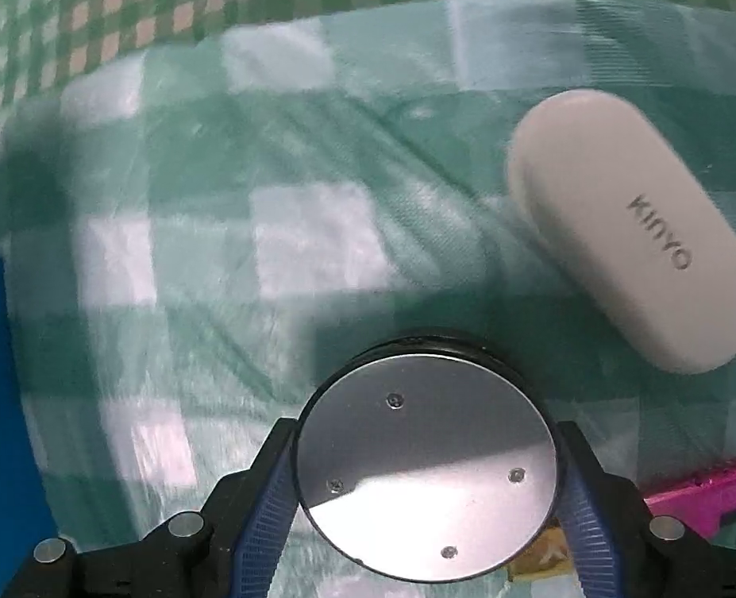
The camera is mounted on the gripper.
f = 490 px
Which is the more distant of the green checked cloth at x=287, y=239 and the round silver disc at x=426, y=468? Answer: The green checked cloth
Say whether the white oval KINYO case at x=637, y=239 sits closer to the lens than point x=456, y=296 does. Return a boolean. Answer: True
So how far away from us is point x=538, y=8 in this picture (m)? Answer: Approximately 0.110 metres
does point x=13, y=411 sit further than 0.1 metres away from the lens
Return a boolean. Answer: True
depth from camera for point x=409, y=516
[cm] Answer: Approximately 9.8 centimetres
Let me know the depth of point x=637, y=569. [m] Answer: Approximately 0.059 metres
